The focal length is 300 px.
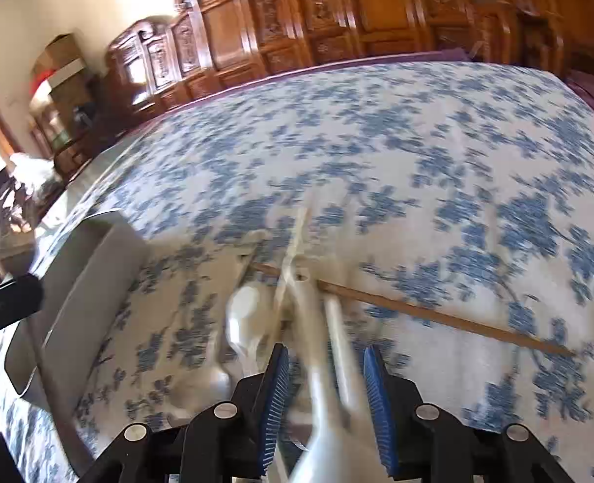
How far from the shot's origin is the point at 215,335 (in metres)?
0.191

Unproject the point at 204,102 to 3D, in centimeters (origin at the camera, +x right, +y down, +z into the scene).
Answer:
(-44.1, -65.6, 127.1)

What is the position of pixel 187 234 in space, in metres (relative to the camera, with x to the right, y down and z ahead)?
(-0.108, -0.009, 0.287)

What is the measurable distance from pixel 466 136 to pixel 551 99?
0.719 feet

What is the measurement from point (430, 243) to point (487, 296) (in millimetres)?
53

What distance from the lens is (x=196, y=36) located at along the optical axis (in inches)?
47.67

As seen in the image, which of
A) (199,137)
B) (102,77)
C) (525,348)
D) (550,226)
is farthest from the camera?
(102,77)

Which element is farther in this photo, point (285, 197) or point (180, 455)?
point (285, 197)

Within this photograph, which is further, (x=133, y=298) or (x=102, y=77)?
(x=102, y=77)

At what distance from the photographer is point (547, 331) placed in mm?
117

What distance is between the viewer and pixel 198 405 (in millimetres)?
158

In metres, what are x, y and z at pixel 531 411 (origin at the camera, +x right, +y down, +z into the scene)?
(0.111, 0.078, 0.094)

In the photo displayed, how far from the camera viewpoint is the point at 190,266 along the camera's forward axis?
251mm

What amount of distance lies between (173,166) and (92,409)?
1.187ft

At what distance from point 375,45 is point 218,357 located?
1221 mm

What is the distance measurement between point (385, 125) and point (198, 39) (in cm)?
140.9

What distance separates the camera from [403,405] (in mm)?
75

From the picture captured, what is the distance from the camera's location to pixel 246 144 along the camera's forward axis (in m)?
0.391

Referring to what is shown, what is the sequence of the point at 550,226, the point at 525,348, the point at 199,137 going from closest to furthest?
the point at 525,348 < the point at 550,226 < the point at 199,137

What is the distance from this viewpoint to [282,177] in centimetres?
29.9

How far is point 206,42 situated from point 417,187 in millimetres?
1483

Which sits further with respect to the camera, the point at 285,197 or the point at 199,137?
the point at 199,137

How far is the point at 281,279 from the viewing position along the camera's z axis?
0.626ft
